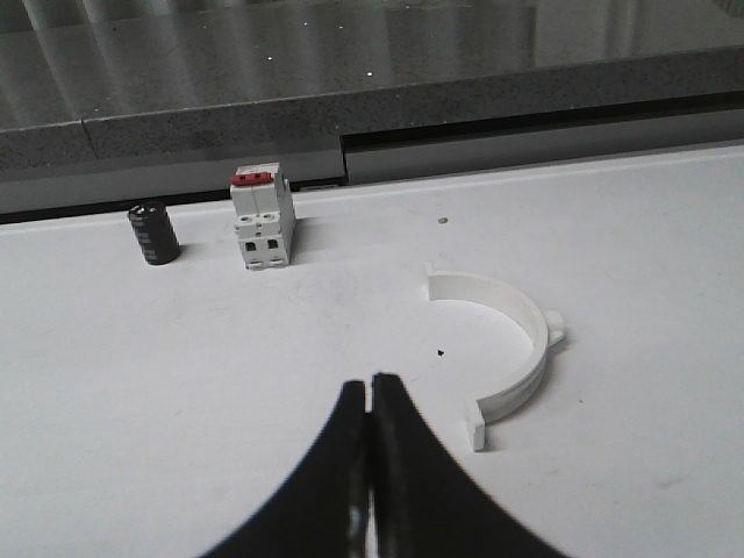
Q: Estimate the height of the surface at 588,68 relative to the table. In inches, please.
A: 3.7 in
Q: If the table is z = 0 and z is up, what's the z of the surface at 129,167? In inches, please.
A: 1.8 in
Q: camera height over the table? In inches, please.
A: 9.7 in
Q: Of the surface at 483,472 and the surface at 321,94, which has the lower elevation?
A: the surface at 483,472
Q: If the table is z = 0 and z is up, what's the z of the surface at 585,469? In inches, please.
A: 0.0 in
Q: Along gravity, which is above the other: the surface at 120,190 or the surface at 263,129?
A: the surface at 263,129
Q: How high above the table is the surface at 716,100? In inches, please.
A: 1.6 in
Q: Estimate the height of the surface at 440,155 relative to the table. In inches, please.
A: 0.8 in
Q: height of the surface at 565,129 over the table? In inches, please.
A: 1.3 in
